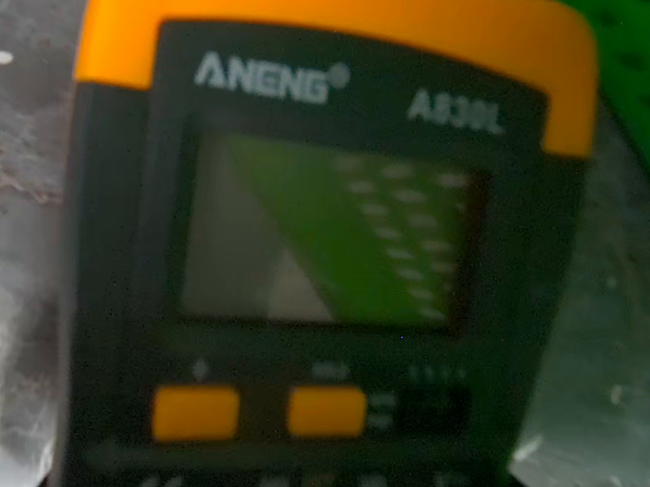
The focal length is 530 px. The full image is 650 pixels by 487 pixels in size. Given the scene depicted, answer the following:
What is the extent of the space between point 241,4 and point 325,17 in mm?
10

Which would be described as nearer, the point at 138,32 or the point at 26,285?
the point at 138,32

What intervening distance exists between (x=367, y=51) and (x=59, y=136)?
0.188 ft

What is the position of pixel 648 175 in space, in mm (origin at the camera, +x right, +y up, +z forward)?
(60, 13, 115)

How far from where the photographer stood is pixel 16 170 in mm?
88

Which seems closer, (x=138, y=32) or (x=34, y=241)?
(x=138, y=32)

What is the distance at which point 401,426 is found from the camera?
7.8 cm

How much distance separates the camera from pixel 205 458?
2.69 inches

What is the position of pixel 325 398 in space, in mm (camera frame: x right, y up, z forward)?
(-1, -19, 73)

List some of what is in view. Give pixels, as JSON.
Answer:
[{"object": "orange multimeter", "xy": [324, 239]}]

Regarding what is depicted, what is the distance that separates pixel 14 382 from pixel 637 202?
0.12 metres

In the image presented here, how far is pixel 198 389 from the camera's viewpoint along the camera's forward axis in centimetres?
6.7

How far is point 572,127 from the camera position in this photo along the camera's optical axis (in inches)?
3.13

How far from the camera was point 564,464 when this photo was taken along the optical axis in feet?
0.42

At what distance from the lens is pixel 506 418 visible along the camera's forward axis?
8.4cm

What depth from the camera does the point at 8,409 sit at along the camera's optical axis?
9.9 cm
